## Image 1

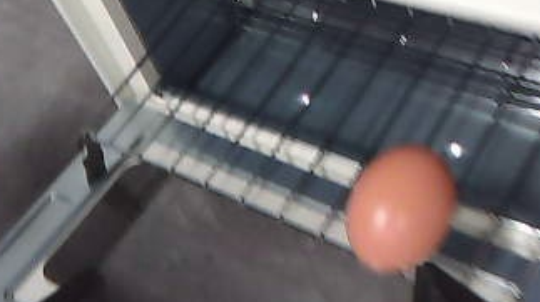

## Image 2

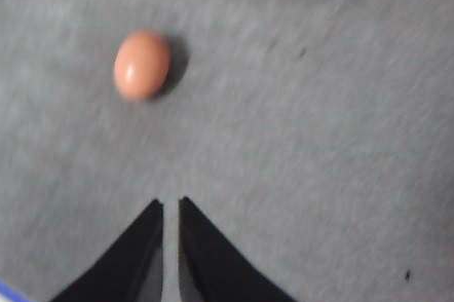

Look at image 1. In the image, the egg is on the right.
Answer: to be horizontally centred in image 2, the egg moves right.
